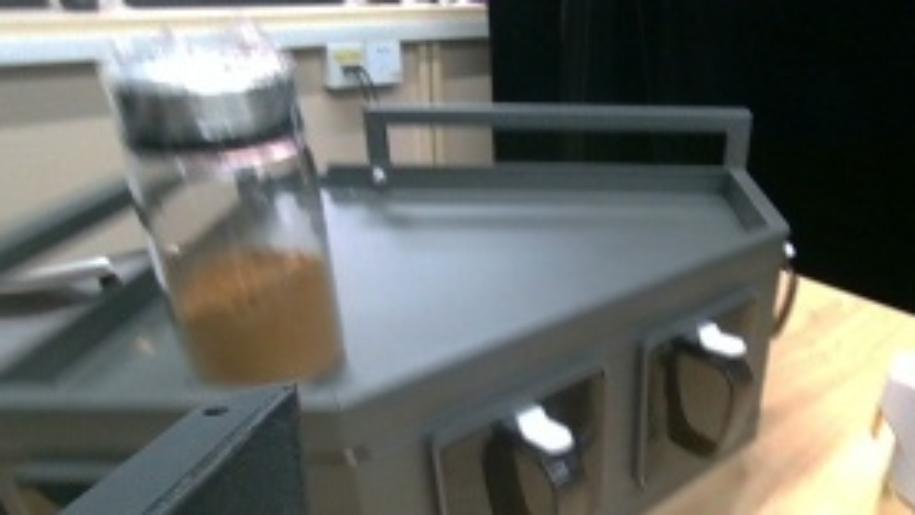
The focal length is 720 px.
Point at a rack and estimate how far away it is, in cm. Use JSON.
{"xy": [516, 249], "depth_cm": 33.4}
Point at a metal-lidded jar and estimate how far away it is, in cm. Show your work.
Position in the image: (229, 203)
Edges: (147, 228), (317, 189)
Size in the image = sqrt((317 - 147)^2 + (228 - 189)^2) = 174 px
Physical size ≈ 4.5 cm
Depth = focal length * physical size / size in the image = 720 * 4.5 / 174 = 18.6 cm
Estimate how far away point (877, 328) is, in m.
0.516
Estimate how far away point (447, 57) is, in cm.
178.3
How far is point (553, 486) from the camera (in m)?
0.218
